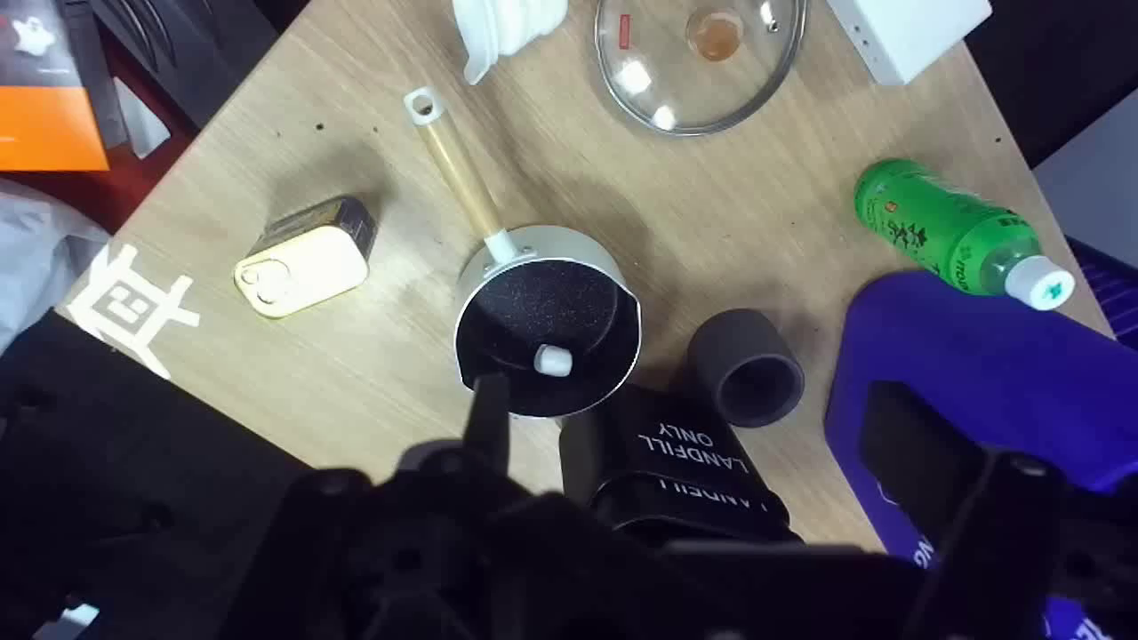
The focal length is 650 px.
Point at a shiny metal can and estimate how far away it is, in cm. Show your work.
Position in the image: (307, 263)
Edges: (236, 286), (376, 229)
Size in the image = √((376 - 236)² + (286 - 229)²) = 151 px
Physical size ≈ 11.8 cm
Distance from the camera = focal length × physical size / size in the image = 650 × 11.8 / 151 = 50.8 cm
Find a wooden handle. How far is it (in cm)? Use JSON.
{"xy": [460, 174], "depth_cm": 48.5}
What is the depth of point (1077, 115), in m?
1.31
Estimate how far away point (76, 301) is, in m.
0.59
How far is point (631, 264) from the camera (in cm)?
63.6
